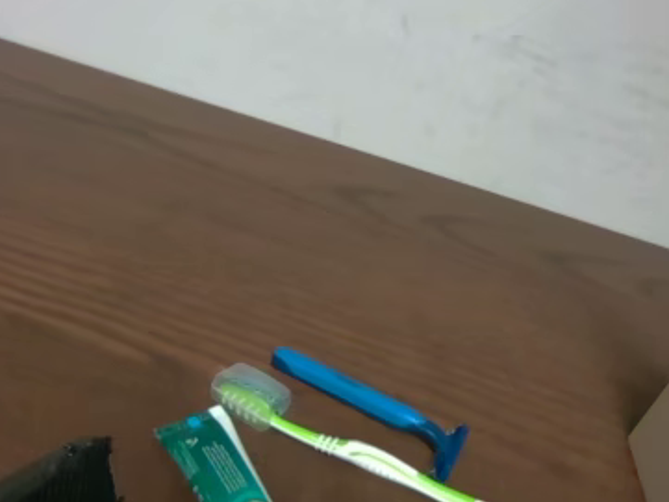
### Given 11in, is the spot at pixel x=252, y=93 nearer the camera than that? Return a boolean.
false

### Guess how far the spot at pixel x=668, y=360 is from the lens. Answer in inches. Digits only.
17.2

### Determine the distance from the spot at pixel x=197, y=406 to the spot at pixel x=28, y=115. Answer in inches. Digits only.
12.8

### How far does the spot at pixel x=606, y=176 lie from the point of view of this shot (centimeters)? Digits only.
58.5

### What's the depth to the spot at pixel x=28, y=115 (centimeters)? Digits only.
50.4

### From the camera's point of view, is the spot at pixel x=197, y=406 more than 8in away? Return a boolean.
true

